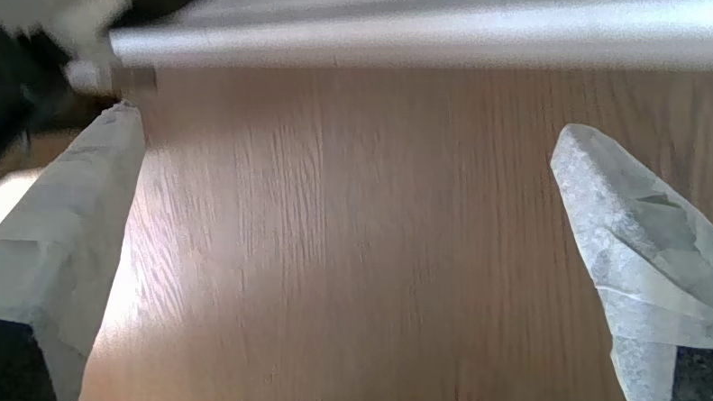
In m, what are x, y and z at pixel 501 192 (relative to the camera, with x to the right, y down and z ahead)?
(0.095, -0.006, 0.395)

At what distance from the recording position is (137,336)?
0.842 meters

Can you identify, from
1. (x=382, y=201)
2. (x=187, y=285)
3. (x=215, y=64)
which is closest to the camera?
(x=382, y=201)

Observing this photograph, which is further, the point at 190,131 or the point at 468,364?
the point at 190,131

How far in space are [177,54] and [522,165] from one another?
0.315 meters

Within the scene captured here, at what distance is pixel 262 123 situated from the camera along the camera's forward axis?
1.773ft

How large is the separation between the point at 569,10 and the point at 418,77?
152mm

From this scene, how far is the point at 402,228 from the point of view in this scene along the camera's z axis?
1.503 ft

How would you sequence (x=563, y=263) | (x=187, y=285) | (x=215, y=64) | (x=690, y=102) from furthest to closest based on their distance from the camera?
(x=187, y=285) > (x=215, y=64) > (x=563, y=263) > (x=690, y=102)

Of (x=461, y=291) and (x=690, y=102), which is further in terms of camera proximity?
(x=461, y=291)

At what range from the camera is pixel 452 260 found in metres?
0.434

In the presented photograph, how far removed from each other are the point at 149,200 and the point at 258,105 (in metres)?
0.268

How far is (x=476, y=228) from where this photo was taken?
415mm

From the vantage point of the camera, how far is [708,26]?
0.239 metres

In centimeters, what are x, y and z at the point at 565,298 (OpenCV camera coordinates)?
(13.0, 6.1, 38.4)

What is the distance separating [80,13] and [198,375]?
0.536 metres

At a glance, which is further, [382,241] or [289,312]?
[289,312]

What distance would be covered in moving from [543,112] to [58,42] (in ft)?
0.964

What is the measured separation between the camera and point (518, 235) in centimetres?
39.5

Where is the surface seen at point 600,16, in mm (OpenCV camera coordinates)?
(107, -82, 263)

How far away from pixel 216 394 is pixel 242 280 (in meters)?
0.188

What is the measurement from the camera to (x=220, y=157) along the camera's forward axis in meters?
0.598

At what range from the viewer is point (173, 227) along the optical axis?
0.697 metres
